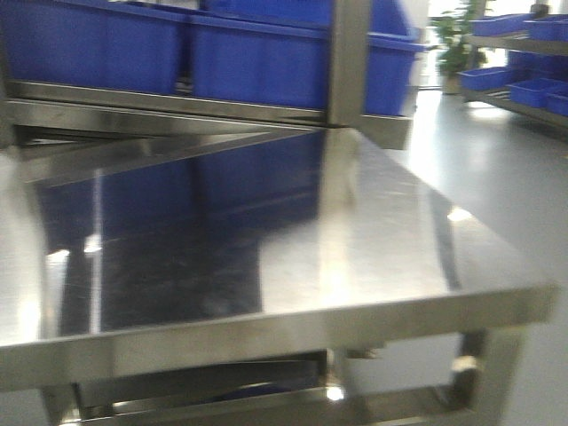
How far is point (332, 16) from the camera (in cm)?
78.7
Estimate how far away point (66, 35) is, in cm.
80.4
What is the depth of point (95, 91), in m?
0.85
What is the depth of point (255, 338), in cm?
31.7
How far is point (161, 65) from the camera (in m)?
0.87
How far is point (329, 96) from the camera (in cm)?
83.4
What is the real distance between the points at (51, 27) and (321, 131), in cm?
53.6
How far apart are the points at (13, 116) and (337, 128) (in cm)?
58.1
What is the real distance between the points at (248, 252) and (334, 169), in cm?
51.6
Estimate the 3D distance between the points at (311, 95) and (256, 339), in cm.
67.9
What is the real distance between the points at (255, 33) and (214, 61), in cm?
9.6
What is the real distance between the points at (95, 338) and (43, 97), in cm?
65.3
